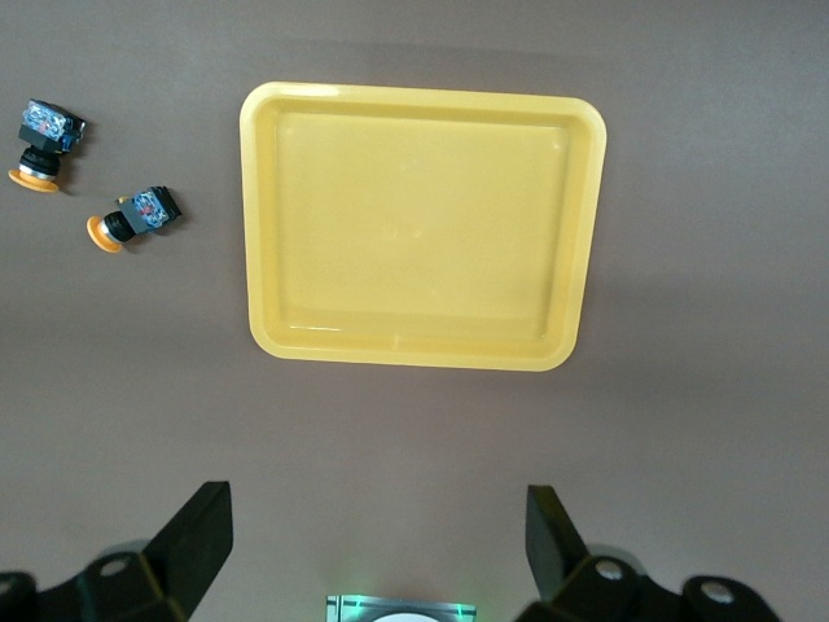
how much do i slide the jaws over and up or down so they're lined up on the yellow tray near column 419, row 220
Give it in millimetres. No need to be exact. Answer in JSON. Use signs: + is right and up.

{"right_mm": 15, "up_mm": 112}

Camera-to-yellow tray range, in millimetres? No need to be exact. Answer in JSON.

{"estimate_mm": 503}

